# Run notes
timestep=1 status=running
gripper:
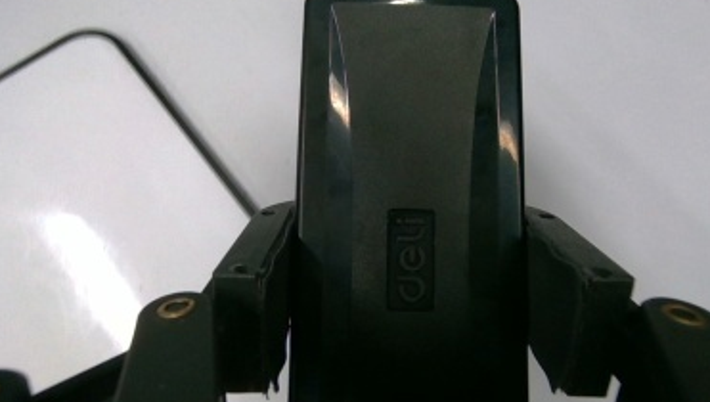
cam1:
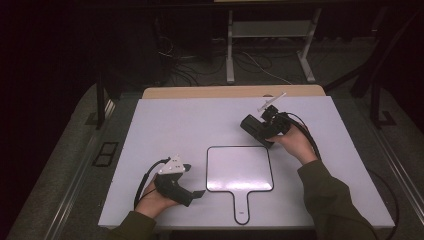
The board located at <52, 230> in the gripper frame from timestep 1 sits 16 cm from the camera.
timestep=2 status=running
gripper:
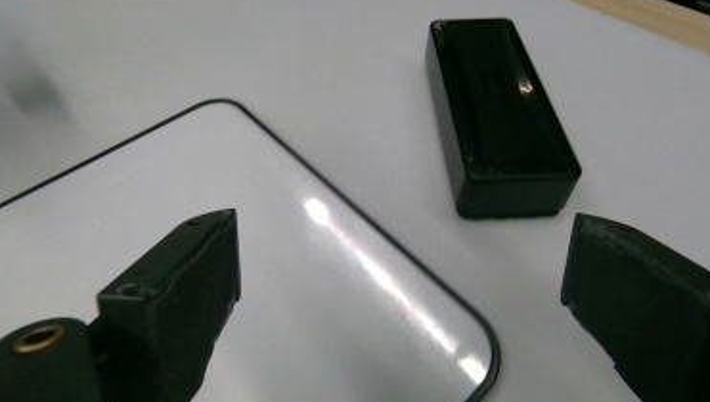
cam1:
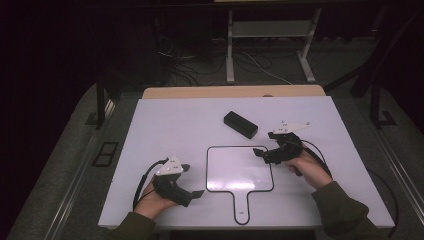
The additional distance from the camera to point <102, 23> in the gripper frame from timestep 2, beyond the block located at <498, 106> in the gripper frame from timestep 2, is 11 cm.
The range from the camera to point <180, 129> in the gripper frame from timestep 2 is 23 cm.
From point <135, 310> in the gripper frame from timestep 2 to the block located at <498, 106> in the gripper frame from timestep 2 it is 18 cm.
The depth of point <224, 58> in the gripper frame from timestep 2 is 27 cm.
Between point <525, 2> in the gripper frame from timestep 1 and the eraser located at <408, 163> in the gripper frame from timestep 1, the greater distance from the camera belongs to point <525, 2> in the gripper frame from timestep 1.
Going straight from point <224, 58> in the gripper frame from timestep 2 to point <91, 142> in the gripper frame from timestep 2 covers 10 cm.
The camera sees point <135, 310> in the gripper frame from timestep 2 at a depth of 6 cm.
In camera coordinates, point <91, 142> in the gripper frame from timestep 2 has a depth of 23 cm.
